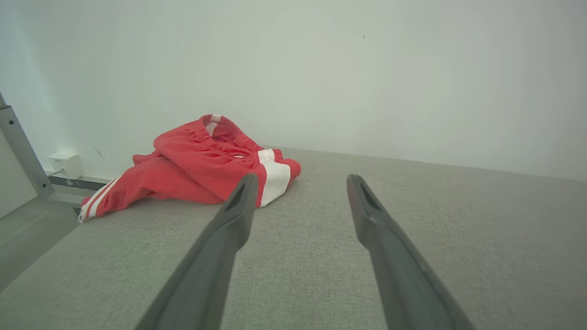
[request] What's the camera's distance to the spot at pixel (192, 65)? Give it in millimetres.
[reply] The camera is 613 mm from the spot at pixel (192, 65).
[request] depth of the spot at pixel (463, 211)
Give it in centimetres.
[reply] Roughly 31.5 cm.
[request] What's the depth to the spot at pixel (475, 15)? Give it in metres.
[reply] That's 0.493 m.
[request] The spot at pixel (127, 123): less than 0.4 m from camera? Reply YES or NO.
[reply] NO
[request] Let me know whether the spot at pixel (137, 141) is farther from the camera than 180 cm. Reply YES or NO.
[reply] NO
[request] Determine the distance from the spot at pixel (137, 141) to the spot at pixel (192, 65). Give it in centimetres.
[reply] Approximately 33.7 cm.
